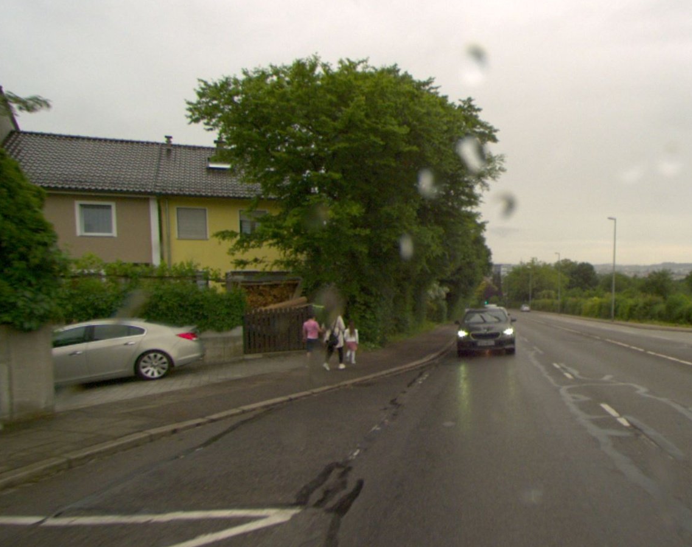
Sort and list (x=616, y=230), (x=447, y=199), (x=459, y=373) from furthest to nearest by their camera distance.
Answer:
(x=616, y=230) → (x=447, y=199) → (x=459, y=373)

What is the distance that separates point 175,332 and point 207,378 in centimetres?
126

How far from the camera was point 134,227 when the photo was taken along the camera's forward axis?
2646cm

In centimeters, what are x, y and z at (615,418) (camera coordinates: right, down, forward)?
(388, 209, 719)

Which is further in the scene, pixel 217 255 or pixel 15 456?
pixel 217 255

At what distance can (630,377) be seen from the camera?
11046 mm

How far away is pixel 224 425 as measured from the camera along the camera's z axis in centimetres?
880

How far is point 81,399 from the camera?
12.8 m

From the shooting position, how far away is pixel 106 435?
26.4ft

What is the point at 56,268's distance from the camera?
845 cm

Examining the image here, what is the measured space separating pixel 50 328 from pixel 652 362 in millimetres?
13383

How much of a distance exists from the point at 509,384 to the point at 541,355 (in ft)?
22.0

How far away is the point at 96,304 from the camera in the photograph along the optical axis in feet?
50.6

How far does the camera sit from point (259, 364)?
15959 millimetres

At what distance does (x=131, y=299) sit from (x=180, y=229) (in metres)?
11.8

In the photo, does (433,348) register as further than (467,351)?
Yes

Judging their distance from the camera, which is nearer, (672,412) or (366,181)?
(672,412)

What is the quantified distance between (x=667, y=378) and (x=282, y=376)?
875cm

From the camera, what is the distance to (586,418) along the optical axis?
293 inches

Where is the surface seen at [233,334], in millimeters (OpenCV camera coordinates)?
(-2730, 1679, 16119)

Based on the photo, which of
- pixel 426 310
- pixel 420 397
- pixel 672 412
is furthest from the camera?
pixel 426 310

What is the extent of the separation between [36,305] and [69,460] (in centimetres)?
252

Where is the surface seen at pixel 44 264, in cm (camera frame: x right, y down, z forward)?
(-363, -8, 836)
